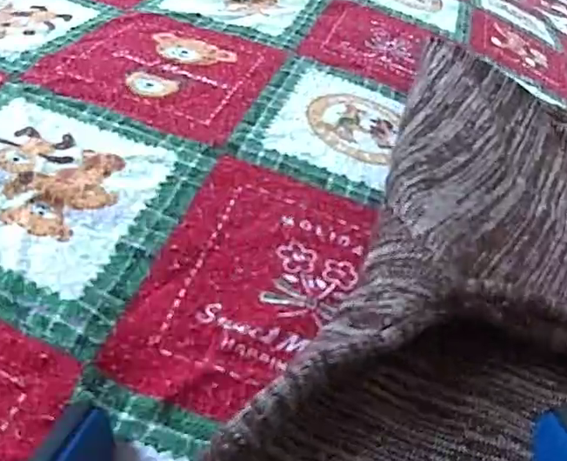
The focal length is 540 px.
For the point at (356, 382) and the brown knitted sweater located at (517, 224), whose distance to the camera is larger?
brown knitted sweater located at (517, 224)
